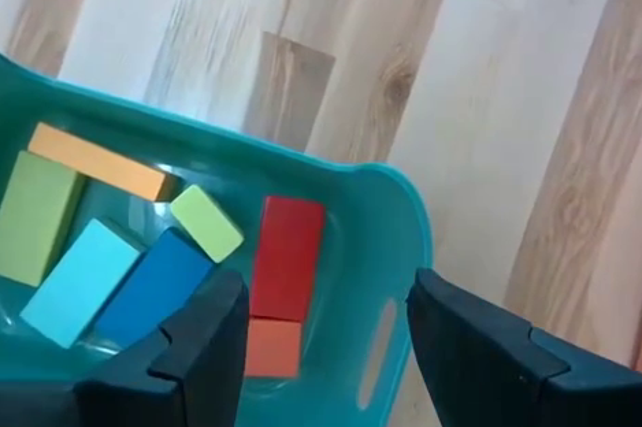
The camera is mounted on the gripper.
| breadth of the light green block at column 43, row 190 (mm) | 31 |
